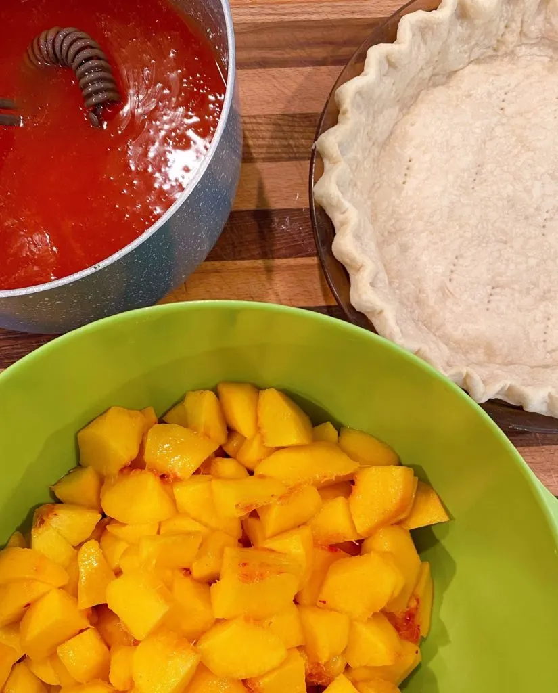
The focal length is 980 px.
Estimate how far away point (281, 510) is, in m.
0.422
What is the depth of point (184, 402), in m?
0.455
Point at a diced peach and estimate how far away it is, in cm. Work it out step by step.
Pixel: (307, 465)
Endpoints: (258, 467), (356, 463)
Size in pixels = sqrt((356 - 258)**2 + (467 - 463)**2) = 98 px
Real size ~ 4.3 cm
Depth = focal length * real size / size in pixels = 980 * 4.3 / 98 = 43.0 cm
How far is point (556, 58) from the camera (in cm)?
51.7
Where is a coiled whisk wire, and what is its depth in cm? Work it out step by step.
Pixel: (80, 63)
Endpoints: (45, 31), (114, 103)
Size in pixels = sqrt((114 - 45)**2 + (103 - 31)**2) = 100 px
Real size ~ 4.3 cm
Depth = focal length * real size / size in pixels = 980 * 4.3 / 100 = 42.1 cm
